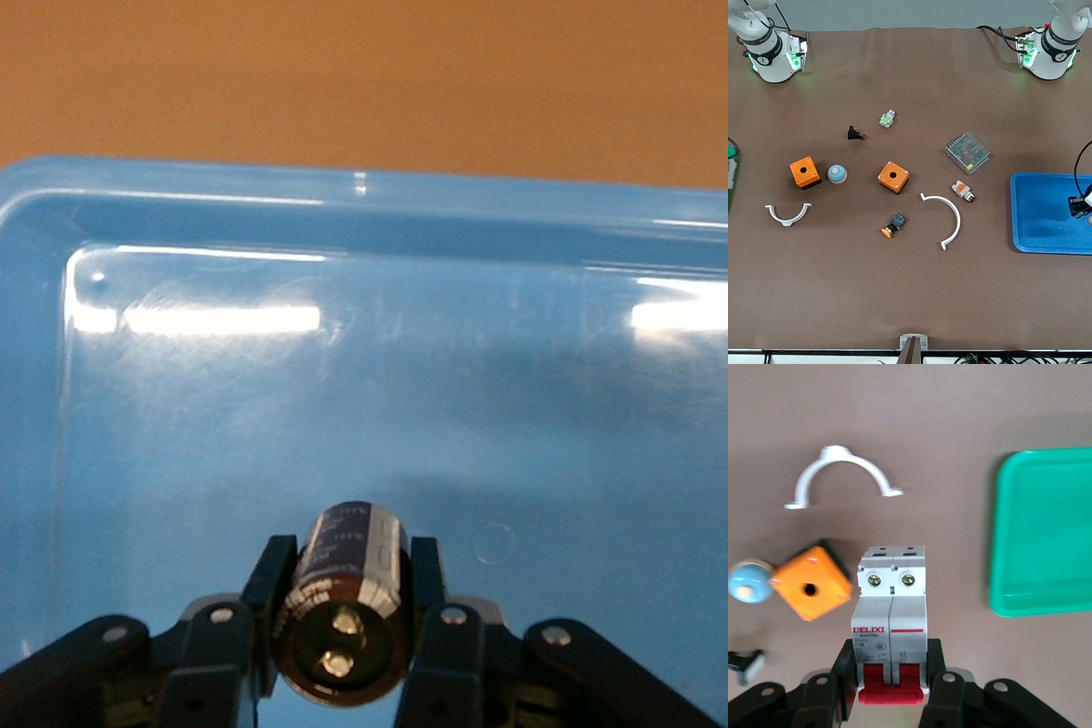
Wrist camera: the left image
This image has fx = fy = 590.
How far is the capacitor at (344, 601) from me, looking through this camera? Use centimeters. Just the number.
12.0

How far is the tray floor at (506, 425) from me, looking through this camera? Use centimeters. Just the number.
22.5

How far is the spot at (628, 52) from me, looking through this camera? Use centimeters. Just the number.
22.2

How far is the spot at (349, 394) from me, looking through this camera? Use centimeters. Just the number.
22.7

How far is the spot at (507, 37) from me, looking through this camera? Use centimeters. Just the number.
22.4

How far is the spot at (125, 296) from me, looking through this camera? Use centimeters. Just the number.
23.0

